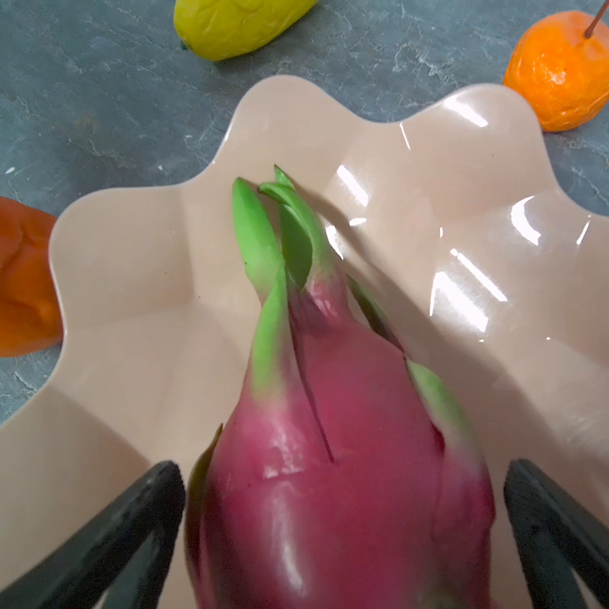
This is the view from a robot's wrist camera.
Suppose a toy car drives from the fruit bowl at (576,318) straight to the photo's right side. Does it have to cross the middle of the photo?
no

Looking at a see-through print of this image from the printed side, is the yellow fruit at (225,28) to the left or right of the magenta dragon fruit at (339,512)?
left

Which way should a virtual pan shift the view, left or right, so that the fruit bowl at (576,318) drifts toward the centre?
right

If both were the same real size, which would look bigger in the photo: the magenta dragon fruit at (339,512) or the yellow fruit at (225,28)?
the magenta dragon fruit

Suppose the picture is rotated 180 degrees. Which side of the gripper would the yellow fruit at (225,28) then be on, right or left?
right

